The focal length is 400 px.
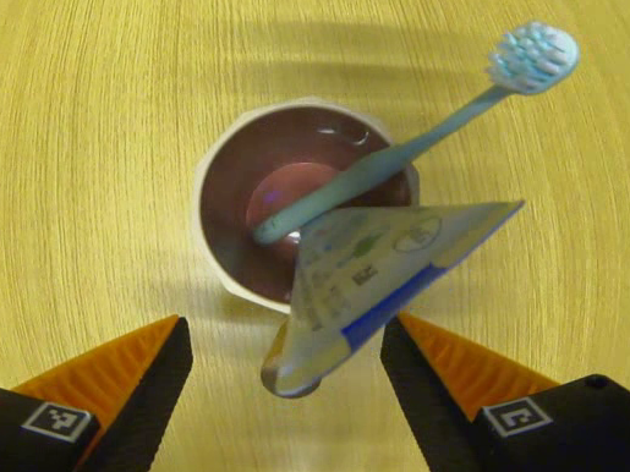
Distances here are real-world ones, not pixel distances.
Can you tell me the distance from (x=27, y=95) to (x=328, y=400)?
14.79 inches

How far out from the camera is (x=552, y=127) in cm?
29.2

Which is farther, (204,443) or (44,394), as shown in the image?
(204,443)

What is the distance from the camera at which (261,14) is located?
0.267m

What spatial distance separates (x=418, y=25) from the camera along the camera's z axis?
279mm

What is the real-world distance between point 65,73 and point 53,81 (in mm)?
14

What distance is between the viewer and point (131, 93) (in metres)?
0.261

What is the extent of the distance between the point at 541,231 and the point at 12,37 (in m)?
0.525

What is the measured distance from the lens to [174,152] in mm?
265

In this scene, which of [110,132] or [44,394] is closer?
[44,394]

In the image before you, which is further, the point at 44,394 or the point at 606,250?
the point at 606,250

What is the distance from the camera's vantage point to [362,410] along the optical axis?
27.6cm

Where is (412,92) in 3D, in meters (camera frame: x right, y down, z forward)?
(0.079, -0.124, 0.280)

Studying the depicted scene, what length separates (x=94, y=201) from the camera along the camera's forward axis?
0.846 feet

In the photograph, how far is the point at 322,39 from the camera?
0.273m

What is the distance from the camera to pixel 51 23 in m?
0.247

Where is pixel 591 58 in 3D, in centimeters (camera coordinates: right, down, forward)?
(30.3, -19.4, 29.8)

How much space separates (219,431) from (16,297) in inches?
7.97

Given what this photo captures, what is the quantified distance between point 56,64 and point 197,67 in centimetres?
13.4

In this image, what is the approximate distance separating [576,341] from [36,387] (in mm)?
383

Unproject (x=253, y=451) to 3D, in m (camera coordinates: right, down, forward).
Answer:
(-0.045, 0.205, 0.274)
